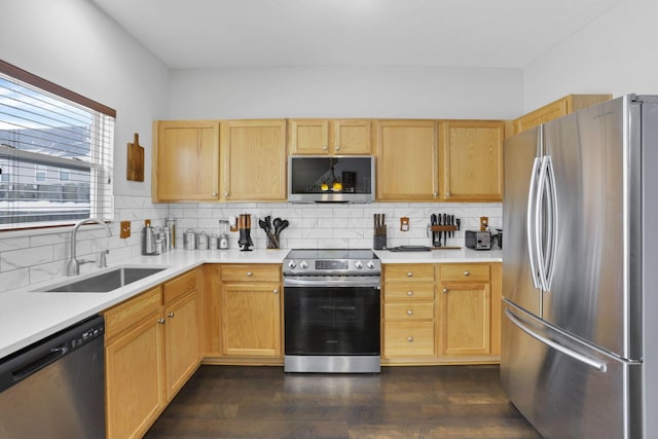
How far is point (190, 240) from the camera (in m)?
3.326
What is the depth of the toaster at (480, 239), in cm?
327.5
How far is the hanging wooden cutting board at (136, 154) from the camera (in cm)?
287.7
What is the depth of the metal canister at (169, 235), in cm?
334.0
